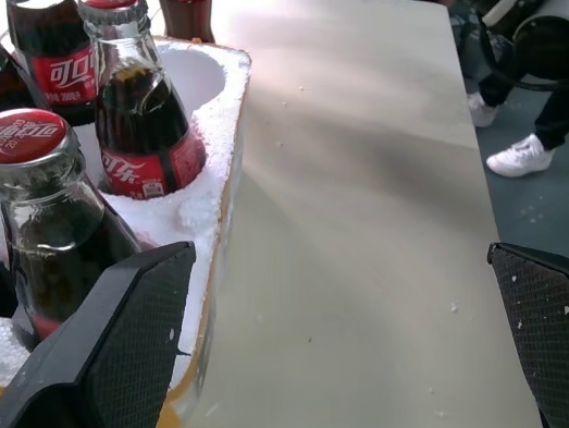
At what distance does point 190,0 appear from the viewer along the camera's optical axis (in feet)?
1.33

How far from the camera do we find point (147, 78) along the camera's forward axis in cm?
20.1

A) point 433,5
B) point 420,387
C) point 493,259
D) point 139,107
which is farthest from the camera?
point 433,5

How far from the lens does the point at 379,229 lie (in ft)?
1.10

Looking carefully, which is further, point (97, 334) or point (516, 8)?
point (516, 8)

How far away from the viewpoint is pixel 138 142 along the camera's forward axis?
212 millimetres

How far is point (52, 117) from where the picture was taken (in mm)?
132

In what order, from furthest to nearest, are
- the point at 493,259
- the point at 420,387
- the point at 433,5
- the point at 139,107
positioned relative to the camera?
the point at 433,5 → the point at 420,387 → the point at 139,107 → the point at 493,259

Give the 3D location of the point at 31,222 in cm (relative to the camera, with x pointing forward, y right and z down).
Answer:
(13.5, -7.9, 0.3)

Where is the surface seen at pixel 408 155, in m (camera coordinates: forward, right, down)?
(0.394, 0.115, -0.055)

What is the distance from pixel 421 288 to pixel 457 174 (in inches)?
5.26

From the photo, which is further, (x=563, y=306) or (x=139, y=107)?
(x=139, y=107)

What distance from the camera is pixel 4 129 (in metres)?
0.12

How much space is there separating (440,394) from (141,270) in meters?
0.24

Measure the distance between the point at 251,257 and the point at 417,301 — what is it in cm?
12.0

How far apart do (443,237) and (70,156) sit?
28.1cm

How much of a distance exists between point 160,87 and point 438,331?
0.743 ft

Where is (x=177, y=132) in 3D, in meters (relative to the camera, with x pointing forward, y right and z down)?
(0.222, -0.054, -0.042)

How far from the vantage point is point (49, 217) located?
13.6 cm

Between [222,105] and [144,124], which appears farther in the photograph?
[222,105]

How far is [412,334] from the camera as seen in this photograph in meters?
0.28

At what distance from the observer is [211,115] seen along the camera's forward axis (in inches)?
10.33

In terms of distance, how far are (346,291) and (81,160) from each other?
205 millimetres
